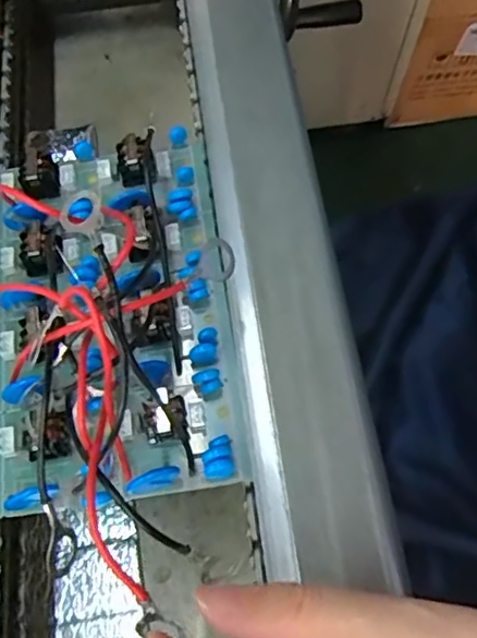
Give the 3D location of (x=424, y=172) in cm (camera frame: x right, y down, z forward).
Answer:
(35.6, -28.2, 120.9)

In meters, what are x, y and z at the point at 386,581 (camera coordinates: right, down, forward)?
(0.049, 0.087, 0.222)

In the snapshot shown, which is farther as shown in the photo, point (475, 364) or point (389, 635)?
point (475, 364)

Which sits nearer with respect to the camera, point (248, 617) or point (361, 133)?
point (248, 617)

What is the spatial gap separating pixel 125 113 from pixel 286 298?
0.798 ft

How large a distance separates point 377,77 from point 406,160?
0.705 feet

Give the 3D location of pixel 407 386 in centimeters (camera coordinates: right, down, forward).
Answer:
(10.7, 4.2, 41.0)

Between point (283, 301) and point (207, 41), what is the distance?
150mm

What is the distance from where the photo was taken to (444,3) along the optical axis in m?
0.917

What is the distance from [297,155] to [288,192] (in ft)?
0.070

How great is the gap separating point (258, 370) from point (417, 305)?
0.659 feet

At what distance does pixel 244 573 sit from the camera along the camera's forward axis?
0.328 metres

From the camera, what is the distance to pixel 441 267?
1.380ft

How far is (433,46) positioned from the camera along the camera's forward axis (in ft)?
3.295

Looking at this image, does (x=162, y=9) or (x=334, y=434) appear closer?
(x=334, y=434)

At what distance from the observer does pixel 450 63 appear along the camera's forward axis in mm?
1053

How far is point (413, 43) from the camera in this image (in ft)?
3.200

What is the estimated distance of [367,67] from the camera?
98.9 cm

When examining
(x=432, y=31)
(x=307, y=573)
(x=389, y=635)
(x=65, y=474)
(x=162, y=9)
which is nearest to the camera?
(x=389, y=635)

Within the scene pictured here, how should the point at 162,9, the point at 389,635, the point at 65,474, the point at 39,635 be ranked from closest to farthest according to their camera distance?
the point at 389,635 < the point at 65,474 < the point at 39,635 < the point at 162,9

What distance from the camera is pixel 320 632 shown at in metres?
0.162

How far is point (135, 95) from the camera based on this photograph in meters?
0.437

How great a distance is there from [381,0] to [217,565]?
80.6 cm
